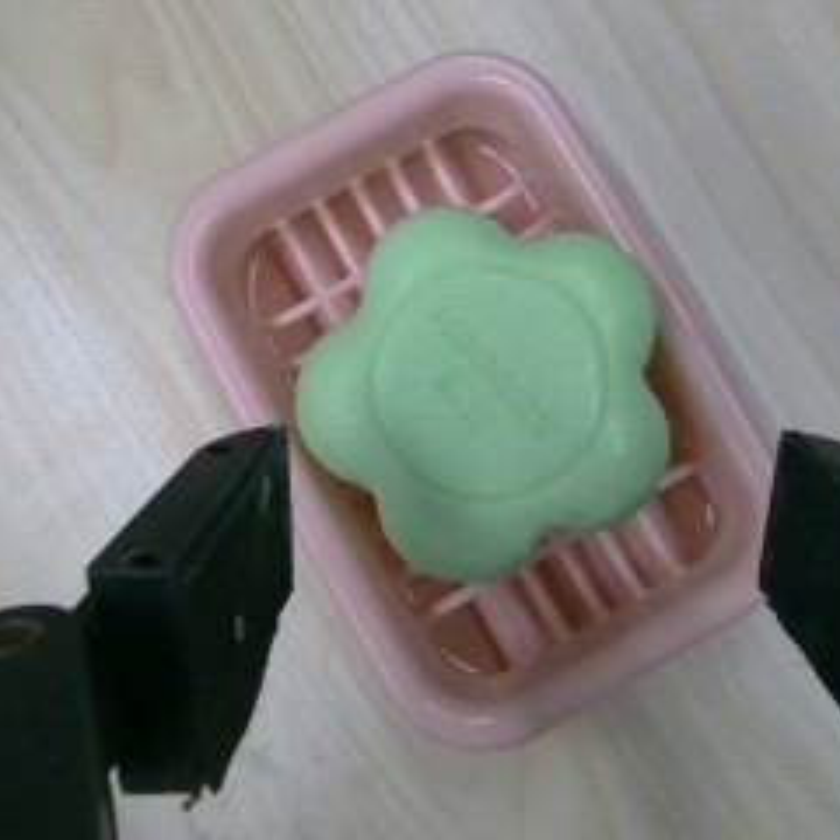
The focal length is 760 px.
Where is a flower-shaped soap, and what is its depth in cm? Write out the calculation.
Location: (477, 407)
Opposite edges: (483, 218), (483, 575)
Size in the image = 575 - 218 = 357 px
Physical size ≈ 6.0 cm
Depth = focal length × physical size / size in the image = 760 × 6.0 / 357 = 12.8 cm
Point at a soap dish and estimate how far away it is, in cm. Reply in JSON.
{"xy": [498, 656], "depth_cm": 15.8}
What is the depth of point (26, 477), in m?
0.18
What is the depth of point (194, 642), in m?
0.07
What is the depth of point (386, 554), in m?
0.15
